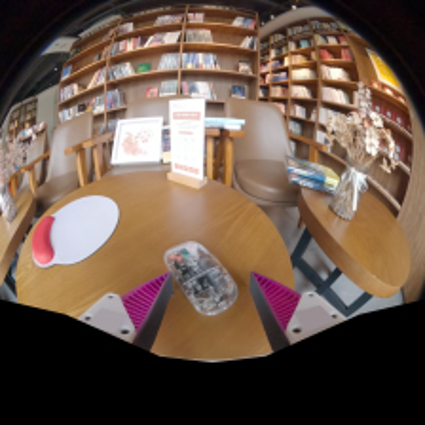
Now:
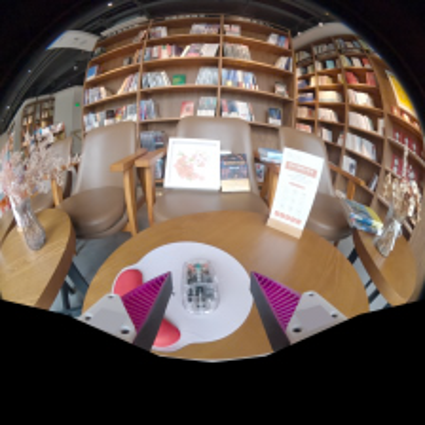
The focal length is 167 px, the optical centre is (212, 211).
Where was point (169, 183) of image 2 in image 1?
[116, 160]
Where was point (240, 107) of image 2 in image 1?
[200, 86]
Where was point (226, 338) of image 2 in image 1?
[76, 264]
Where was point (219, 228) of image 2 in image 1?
[121, 184]
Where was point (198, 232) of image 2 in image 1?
[103, 189]
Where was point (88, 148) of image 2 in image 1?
[57, 141]
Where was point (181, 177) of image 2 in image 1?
[127, 154]
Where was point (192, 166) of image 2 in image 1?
[137, 142]
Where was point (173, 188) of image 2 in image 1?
[120, 164]
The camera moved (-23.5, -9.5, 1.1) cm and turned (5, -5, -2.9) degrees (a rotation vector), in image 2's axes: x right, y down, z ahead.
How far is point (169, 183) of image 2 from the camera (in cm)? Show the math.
Same point in image 1: (116, 160)
Lens distortion: too large to triangulate
Depth by eye ~ 87.1 cm
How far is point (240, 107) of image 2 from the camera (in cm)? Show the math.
Same point in image 1: (200, 86)
Lens distortion: too large to triangulate
Depth by eye ~ 153.4 cm
